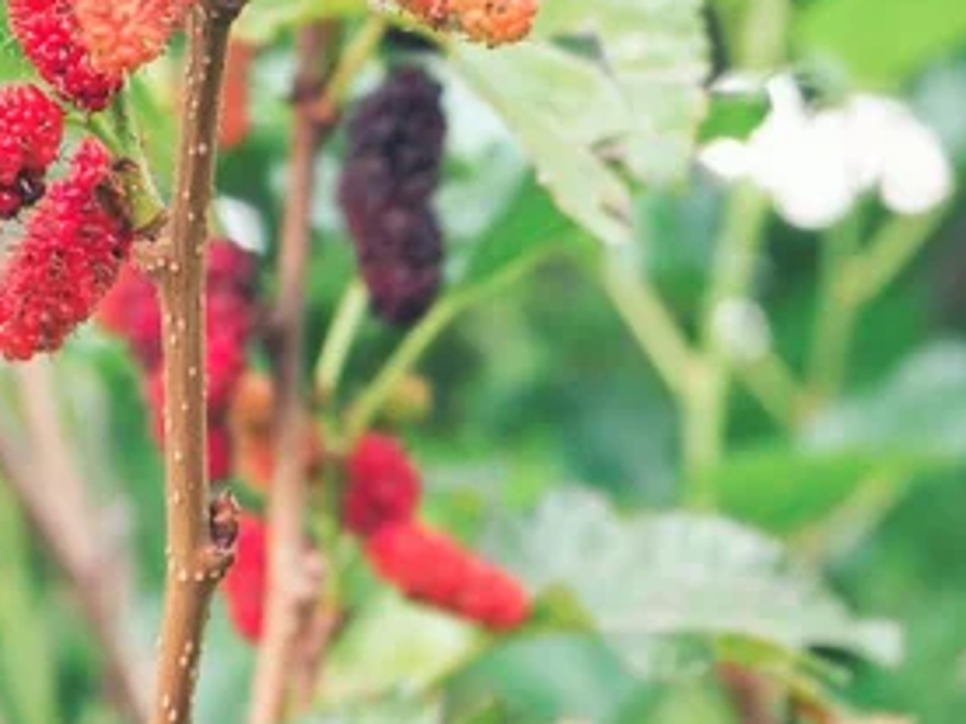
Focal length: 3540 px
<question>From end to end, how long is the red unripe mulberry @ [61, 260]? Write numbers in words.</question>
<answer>Two centimetres</answer>
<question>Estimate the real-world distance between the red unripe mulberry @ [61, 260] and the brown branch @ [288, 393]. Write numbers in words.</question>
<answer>Ten centimetres</answer>
